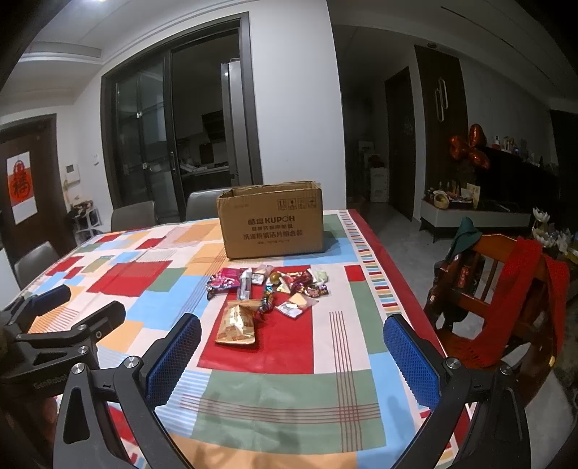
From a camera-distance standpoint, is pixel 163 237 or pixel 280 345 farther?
pixel 163 237

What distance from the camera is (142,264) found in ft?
1.798

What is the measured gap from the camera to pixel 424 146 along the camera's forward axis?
204.7cm

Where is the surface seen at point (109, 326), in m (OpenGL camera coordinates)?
(-0.126, -0.054, -0.108)

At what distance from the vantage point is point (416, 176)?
7.807 feet

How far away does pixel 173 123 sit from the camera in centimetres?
145.7

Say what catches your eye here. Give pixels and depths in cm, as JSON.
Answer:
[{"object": "wooden chair", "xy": [471, 302], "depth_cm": 42.9}]

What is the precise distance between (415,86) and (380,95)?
4.126ft

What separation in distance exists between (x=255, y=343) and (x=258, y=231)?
0.269m

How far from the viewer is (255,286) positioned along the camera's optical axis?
42.4 centimetres

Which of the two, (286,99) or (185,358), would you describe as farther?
(286,99)

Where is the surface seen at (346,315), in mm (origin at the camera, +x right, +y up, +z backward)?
(84, -105, -332)

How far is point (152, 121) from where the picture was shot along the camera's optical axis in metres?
1.431

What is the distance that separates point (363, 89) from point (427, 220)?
102.35 inches

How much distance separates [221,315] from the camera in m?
0.354

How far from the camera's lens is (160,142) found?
1.521 m

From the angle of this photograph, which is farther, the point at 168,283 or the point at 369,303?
the point at 168,283

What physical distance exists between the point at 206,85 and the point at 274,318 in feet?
13.496
